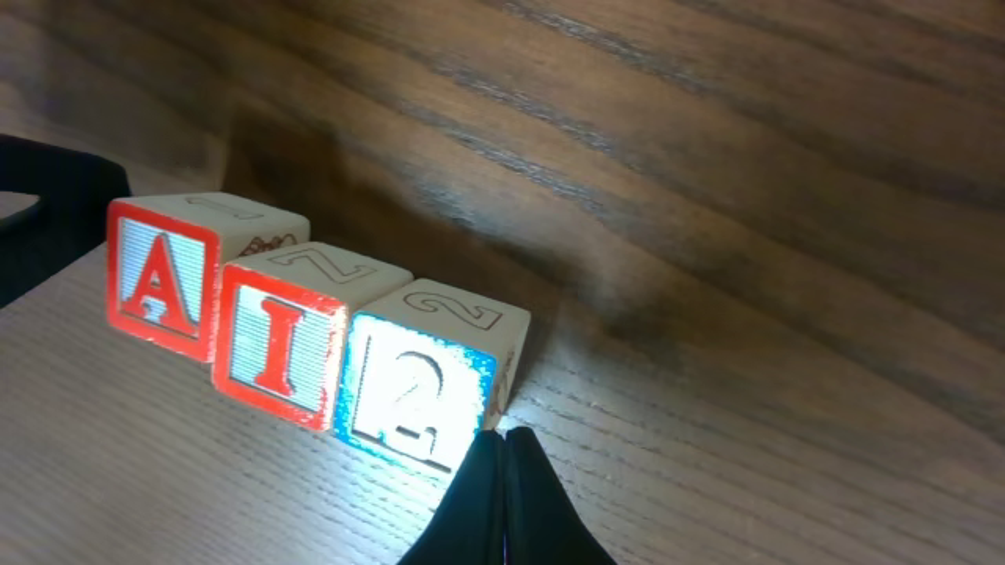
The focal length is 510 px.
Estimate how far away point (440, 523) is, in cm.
6.3
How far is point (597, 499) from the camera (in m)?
0.12
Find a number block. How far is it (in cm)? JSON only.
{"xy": [434, 344], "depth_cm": 9.3}
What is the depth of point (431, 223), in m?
0.12
